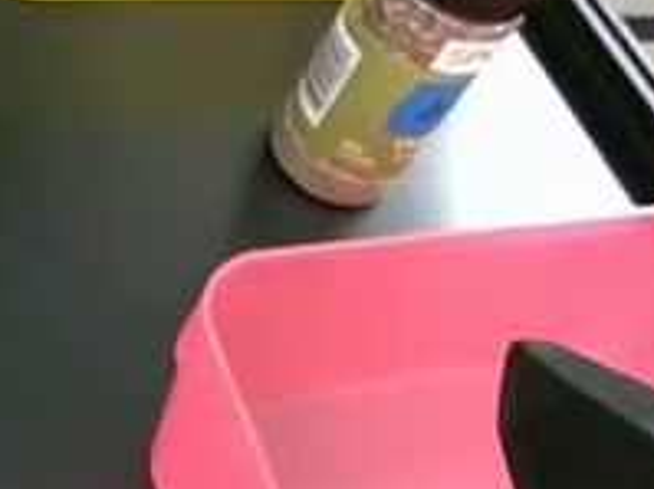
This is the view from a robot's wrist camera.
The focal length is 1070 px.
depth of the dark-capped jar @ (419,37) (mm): 303
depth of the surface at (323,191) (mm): 351
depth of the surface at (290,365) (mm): 289
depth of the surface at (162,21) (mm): 376
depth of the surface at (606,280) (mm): 330
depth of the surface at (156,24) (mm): 374
